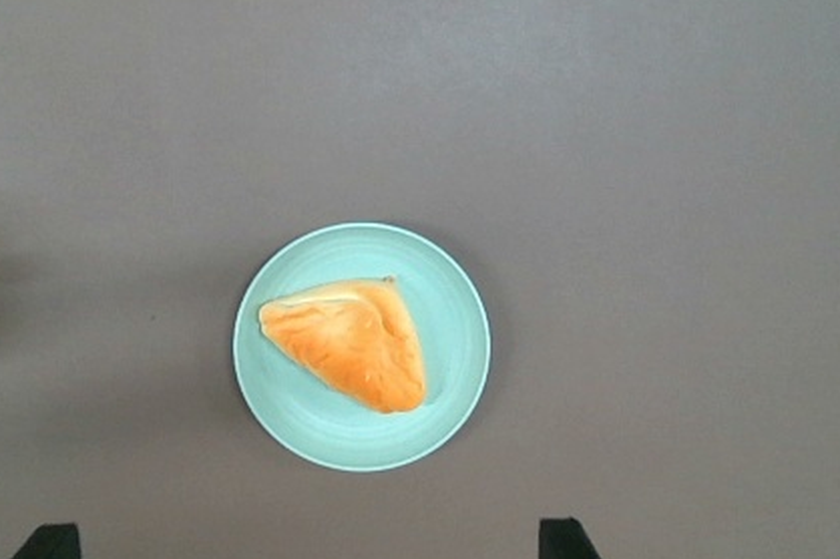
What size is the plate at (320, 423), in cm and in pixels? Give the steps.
Actual size ~ 20.0 cm
Edges: (234, 347), (489, 347)
Size in the image = 489 - 234 = 255 px
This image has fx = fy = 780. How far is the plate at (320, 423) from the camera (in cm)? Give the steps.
Distance = focal length * actual size / size in the image = 780 * 20.0 / 255 = 61.2 cm
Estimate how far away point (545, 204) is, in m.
0.610
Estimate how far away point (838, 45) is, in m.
0.593
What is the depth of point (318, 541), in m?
0.651
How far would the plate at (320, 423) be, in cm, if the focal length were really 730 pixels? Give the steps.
Distance = focal length * actual size / size in the image = 730 * 20.0 / 255 = 57.3 cm
